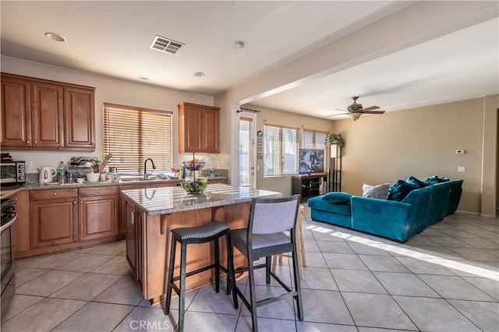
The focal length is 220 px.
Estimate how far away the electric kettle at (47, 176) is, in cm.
328.5
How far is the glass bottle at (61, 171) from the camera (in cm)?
346.5
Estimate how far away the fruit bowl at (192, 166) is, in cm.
256.2
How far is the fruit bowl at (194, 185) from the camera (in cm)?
251.0
